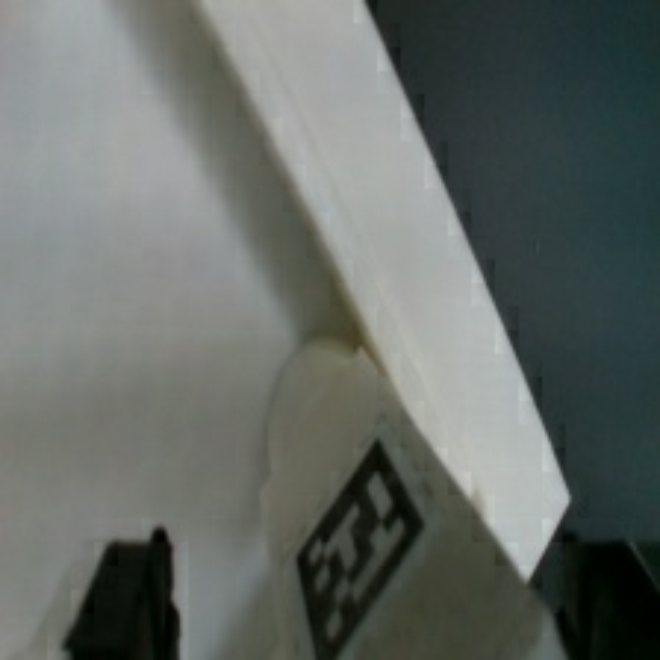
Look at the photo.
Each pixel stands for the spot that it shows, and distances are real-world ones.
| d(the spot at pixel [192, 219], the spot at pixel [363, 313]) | 4.8 centimetres |
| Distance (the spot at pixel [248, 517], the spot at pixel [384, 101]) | 7.6 centimetres |
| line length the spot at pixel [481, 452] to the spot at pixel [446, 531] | 5.8 centimetres |
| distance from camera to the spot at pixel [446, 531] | 6.9 centimetres |
